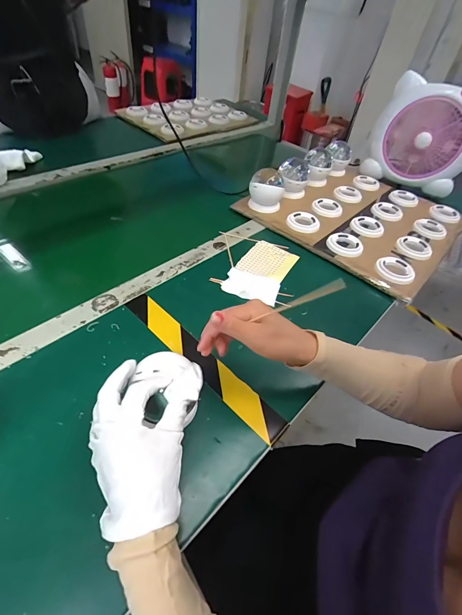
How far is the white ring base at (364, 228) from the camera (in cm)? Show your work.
Endpoints: (349, 224), (384, 229)
Physical span ≈ 7.8 cm
Apparent span = sqrt((384 - 349)^2 + (229 - 224)^2) = 35 px
Focal length ≈ 310 px
Depth = focal length * physical span / apparent span = 310 * 7.8 / 35 = 69.1 cm
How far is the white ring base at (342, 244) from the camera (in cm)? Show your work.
Endpoints: (325, 241), (363, 249)
Physical span ≈ 7.8 cm
Apparent span = sqrt((363 - 325)^2 + (249 - 241)^2) = 39 px
Depth = focal length * physical span / apparent span = 310 * 7.8 / 39 = 62.0 cm
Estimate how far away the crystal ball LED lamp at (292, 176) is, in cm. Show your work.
Endpoints: (294, 157), (294, 199)
Physical span ≈ 10.2 cm
Apparent span = 199 - 157 = 42 px
Depth = focal length * physical span / apparent span = 310 * 10.2 / 42 = 75.3 cm
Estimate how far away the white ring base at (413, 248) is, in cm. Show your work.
Endpoints: (395, 243), (432, 252)
Physical span ≈ 7.9 cm
Apparent span = sqrt((432 - 395)^2 + (252 - 243)^2) = 38 px
Depth = focal length * physical span / apparent span = 310 * 7.9 / 38 = 64.4 cm
